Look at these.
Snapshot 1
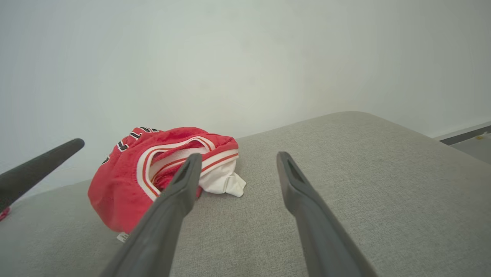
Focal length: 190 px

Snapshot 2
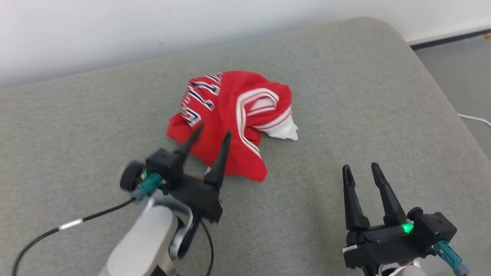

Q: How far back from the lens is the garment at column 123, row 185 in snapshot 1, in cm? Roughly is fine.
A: Roughly 22cm.
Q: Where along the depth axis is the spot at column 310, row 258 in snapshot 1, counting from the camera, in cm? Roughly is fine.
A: Roughly 7cm.
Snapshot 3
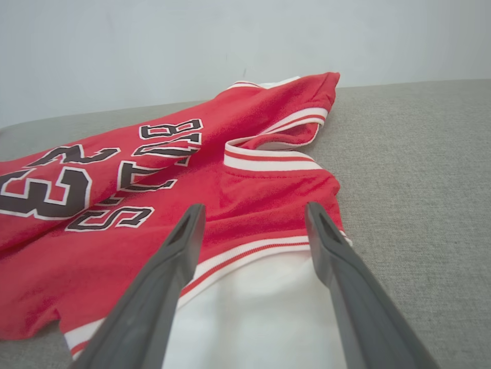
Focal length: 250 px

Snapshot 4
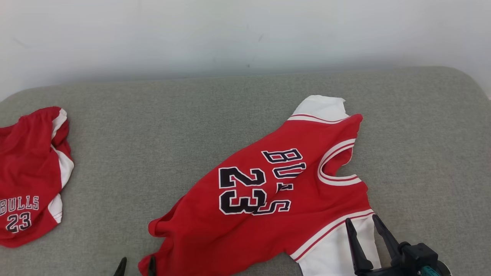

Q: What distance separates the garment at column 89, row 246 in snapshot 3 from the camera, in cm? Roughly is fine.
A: Roughly 17cm.
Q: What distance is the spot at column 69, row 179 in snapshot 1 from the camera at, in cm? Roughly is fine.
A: Roughly 64cm.
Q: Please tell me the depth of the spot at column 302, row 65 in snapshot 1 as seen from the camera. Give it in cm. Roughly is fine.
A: Roughly 56cm.
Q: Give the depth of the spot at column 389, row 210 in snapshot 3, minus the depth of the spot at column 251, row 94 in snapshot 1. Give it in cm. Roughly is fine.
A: -42cm.
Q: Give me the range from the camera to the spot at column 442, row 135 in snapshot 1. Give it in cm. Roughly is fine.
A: Roughly 69cm.
